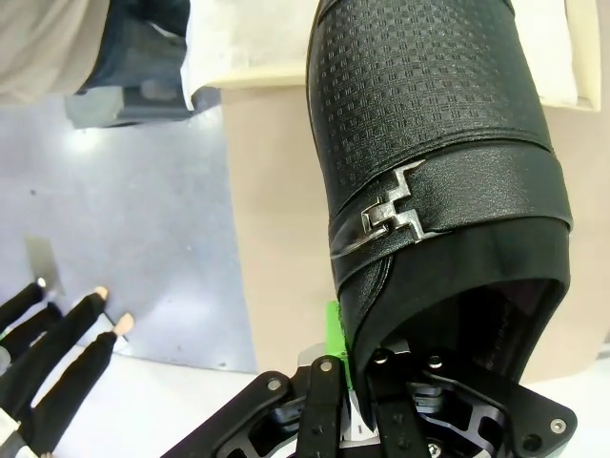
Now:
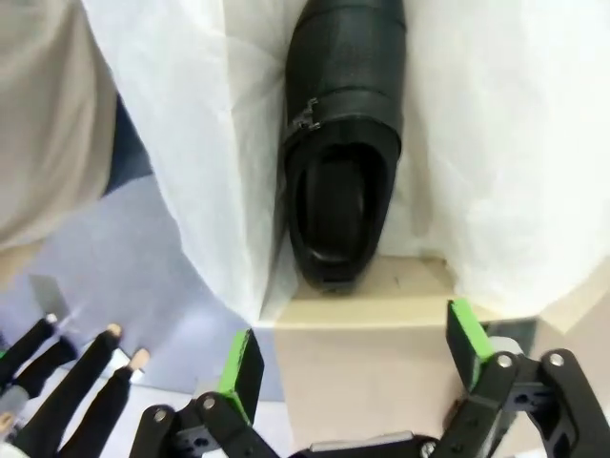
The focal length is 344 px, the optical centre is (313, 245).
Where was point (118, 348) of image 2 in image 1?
[103, 313]
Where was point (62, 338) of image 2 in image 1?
[50, 304]
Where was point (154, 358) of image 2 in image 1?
[139, 326]
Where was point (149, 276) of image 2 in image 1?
[139, 236]
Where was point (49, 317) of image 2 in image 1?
[39, 281]
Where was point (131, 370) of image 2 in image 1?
[114, 336]
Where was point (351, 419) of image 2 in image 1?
[317, 300]
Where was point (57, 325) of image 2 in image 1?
[47, 291]
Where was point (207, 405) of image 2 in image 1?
on the gripper
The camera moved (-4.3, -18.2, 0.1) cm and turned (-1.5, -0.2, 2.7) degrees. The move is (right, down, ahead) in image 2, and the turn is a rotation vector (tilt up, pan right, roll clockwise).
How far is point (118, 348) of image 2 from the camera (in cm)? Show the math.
In image 1: (103, 313)
Lens distortion: too large to triangulate
Depth by eye ≈ 166.0 cm
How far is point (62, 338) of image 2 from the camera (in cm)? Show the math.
In image 1: (50, 304)
Lens distortion: too large to triangulate
Depth by eye ≈ 173.1 cm
